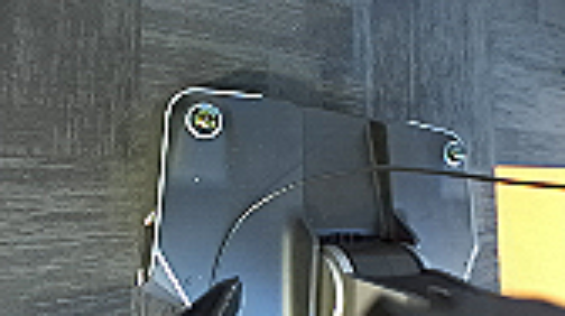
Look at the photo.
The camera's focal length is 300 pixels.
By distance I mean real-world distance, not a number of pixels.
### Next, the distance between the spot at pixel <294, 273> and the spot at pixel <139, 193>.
Straight line: 40.6 centimeters.

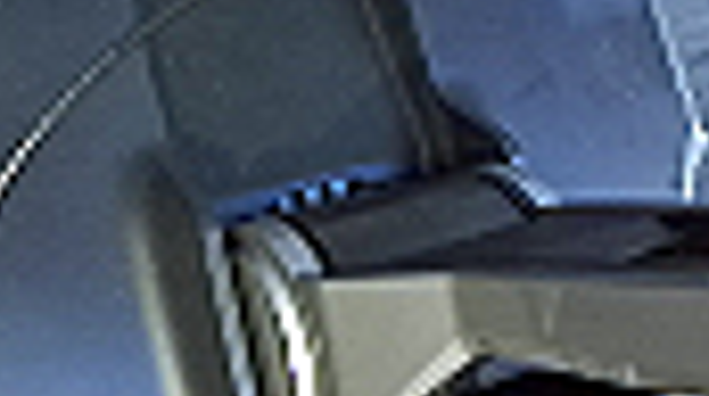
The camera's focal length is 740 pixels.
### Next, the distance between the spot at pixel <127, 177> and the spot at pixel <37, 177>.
Straight line: 5.0 centimeters.

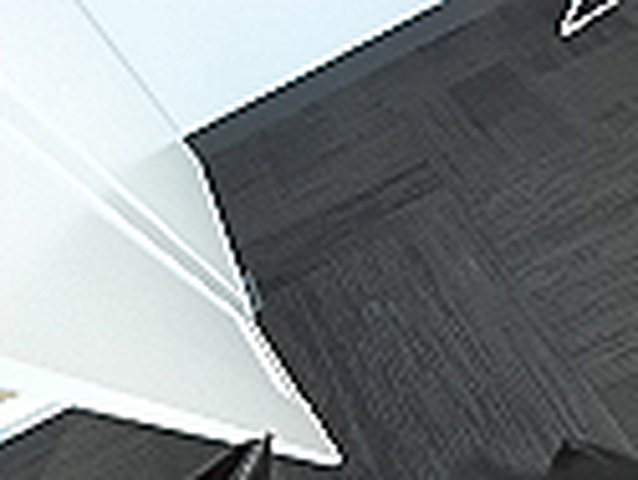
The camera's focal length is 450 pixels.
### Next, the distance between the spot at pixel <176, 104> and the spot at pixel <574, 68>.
Straight line: 106.6 centimeters.

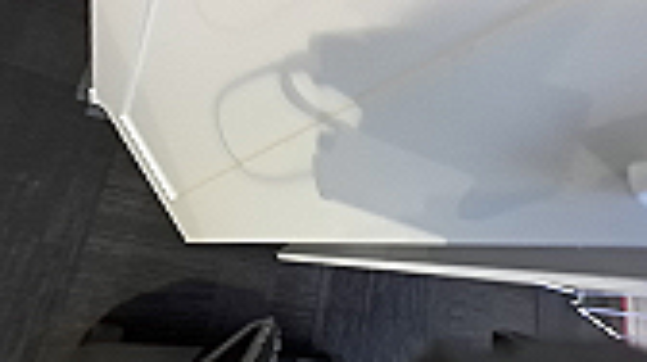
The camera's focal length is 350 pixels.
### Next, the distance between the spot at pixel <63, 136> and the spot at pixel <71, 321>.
Straight line: 40.1 centimeters.

